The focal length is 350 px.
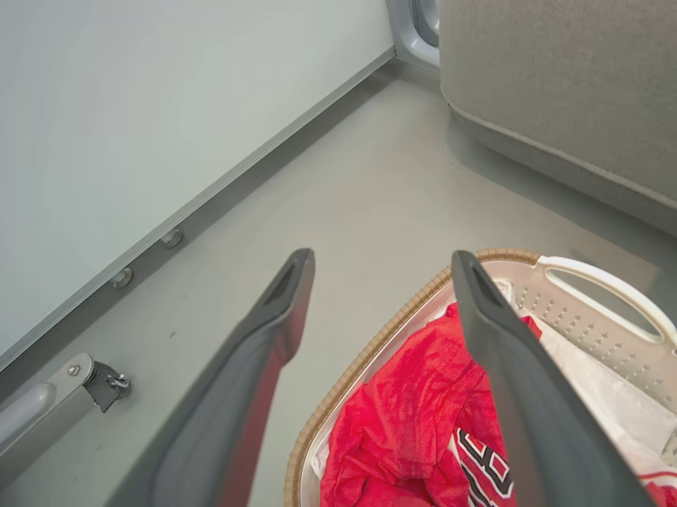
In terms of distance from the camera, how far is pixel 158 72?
1.700 feet

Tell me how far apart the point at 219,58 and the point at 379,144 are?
316 millimetres

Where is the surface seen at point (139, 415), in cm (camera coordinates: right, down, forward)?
(-31.5, 25.7, 55.4)

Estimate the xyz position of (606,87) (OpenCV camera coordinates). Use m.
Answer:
(0.255, -0.160, 0.303)

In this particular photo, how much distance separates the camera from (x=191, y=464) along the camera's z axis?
5.8 cm

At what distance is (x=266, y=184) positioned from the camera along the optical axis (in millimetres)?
748

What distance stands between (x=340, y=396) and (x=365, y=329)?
20.9cm

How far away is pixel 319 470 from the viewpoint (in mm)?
290

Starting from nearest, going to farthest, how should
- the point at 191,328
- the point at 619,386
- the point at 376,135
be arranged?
the point at 619,386
the point at 191,328
the point at 376,135

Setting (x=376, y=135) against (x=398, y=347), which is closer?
(x=398, y=347)

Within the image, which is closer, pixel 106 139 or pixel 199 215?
pixel 106 139

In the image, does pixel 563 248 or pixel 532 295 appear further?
pixel 563 248

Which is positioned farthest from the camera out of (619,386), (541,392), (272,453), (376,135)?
(376,135)

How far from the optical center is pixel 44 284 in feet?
1.872

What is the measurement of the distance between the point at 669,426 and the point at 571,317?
0.114 m

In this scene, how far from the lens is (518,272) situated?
13.04 inches

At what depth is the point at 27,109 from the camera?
0.449m

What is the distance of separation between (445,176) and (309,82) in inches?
12.50

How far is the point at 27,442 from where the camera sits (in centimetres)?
58.8

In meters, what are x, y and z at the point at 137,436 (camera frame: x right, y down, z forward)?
(-0.308, 0.283, 0.535)

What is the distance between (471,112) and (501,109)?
4.8 centimetres

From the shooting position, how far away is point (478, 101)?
43.9 cm

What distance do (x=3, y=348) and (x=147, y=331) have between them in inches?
8.48
